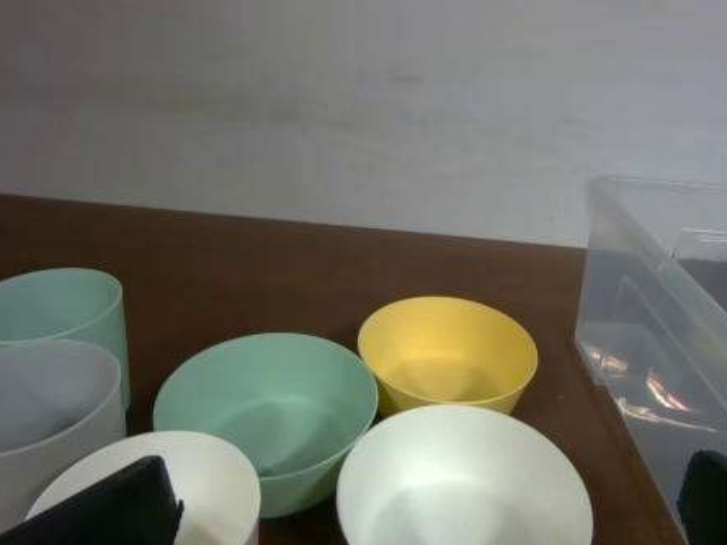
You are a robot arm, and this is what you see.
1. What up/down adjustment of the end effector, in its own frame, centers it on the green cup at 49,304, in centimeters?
6.9 cm down
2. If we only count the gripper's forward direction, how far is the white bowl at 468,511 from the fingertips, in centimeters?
13.5 cm
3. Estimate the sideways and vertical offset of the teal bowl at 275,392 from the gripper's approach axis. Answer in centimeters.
10.4 cm to the left; 13.8 cm down
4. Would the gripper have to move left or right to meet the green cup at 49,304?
Left
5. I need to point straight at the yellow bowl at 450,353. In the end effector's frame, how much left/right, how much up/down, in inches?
0.5 in to the right; 5.8 in down
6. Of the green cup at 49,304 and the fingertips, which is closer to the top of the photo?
The green cup at 49,304
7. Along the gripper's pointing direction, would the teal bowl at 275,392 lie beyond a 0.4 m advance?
No
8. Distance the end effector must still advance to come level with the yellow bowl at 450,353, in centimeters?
27.7 cm
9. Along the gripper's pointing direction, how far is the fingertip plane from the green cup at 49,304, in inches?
8.0 in
